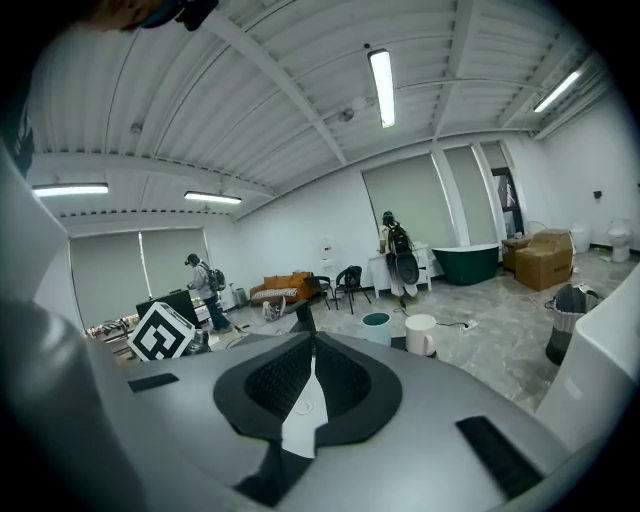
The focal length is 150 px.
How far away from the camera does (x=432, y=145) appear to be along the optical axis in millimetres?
2260

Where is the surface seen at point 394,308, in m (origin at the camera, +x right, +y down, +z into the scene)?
(1.160, 0.799, 2.094)

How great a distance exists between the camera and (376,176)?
2915 millimetres

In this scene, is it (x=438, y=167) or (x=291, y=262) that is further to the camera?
(x=291, y=262)

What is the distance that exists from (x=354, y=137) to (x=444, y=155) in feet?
6.301

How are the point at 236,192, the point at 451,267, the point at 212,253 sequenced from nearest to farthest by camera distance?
the point at 451,267 < the point at 236,192 < the point at 212,253

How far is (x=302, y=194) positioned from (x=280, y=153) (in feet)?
4.152

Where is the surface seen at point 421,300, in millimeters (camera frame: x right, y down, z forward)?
(1604, 691, 2037)

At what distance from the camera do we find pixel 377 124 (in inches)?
77.41

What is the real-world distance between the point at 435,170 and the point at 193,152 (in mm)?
4316

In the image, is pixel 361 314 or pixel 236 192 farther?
pixel 236 192

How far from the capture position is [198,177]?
75.45 inches

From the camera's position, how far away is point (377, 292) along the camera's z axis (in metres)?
2.633

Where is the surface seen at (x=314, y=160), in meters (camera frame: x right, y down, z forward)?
(-0.076, -1.951, 2.785)

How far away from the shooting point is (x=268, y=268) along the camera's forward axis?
415.2 cm

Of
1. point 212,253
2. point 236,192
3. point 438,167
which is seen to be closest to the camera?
point 438,167

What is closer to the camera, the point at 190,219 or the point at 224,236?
the point at 190,219

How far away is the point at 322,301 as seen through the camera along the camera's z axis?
3.222 metres

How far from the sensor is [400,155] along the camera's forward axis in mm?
2586

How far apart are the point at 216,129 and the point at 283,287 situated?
3.328 metres

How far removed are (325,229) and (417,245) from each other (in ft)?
6.315

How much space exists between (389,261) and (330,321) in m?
1.334

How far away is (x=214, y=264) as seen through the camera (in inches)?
151.43
